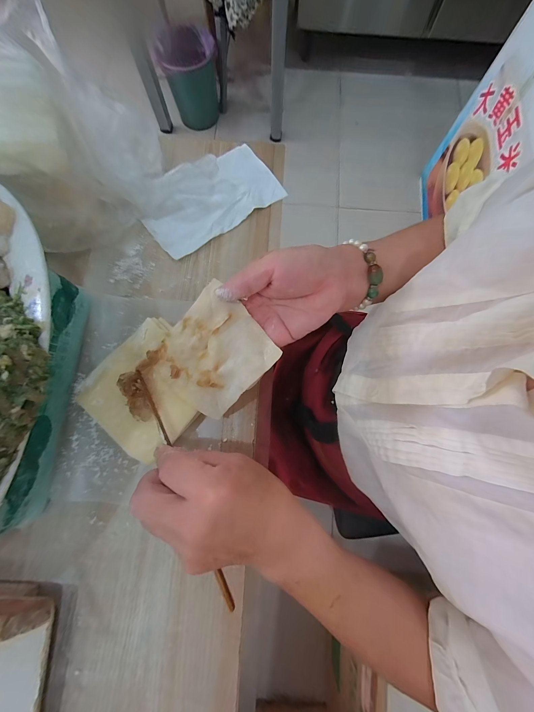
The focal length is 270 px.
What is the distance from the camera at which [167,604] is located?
0.24m

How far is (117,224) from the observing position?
0.31 m

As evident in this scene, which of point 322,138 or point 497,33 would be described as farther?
point 497,33

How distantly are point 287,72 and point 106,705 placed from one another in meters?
1.99

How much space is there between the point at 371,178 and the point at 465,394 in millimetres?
1556

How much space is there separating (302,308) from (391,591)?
254mm

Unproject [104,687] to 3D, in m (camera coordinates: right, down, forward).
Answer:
(-0.137, 0.279, 0.226)

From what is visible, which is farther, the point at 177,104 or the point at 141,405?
the point at 177,104

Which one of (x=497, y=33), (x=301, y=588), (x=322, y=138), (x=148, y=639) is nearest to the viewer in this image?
(x=301, y=588)

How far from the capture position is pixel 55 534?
24.7 cm

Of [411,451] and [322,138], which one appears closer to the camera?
[411,451]

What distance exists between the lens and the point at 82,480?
255 millimetres

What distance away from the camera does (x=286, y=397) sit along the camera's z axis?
493mm

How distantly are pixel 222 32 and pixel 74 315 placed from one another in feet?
4.79

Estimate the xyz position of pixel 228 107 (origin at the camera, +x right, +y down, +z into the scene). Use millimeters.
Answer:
(-186, -1190, 1282)

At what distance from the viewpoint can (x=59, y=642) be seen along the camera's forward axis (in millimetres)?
229

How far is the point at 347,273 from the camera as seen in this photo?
0.774 feet

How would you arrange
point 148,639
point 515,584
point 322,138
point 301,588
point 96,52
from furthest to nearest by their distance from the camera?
1. point 322,138
2. point 96,52
3. point 148,639
4. point 301,588
5. point 515,584

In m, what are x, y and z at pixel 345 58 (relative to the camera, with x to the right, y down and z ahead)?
(0.399, -1.510, 1.360)

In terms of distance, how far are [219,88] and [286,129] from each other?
337 millimetres

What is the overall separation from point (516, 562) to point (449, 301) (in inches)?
6.36

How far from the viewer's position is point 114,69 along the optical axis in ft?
3.54

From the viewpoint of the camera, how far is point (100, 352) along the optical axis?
281 millimetres
